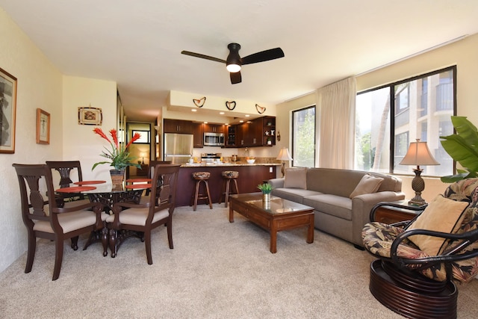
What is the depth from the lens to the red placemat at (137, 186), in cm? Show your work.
Opposite edges: (125, 187), (151, 185)
Physical size parallel to the image plane: about 32.2 cm
Apparent size = sqrt((151 - 125)^2 + (187 - 185)^2) = 26 px
Focal length: about 210 px
Distance from the camera = focal length * physical size / apparent size = 210 * 32.2 / 26 = 260.1 cm
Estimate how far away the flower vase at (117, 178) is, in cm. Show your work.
Opposite edges: (117, 169), (117, 190)
Physical size parallel to the image plane: about 26.8 cm
Apparent size = 190 - 169 = 21 px
Distance from the camera = focal length * physical size / apparent size = 210 * 26.8 / 21 = 268.0 cm
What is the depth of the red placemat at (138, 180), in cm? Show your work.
Opposite edges: (126, 180), (151, 180)
Physical size parallel to the image plane: about 38.2 cm
Apparent size = 151 - 126 = 25 px
Distance from the camera = focal length * physical size / apparent size = 210 * 38.2 / 25 = 320.9 cm
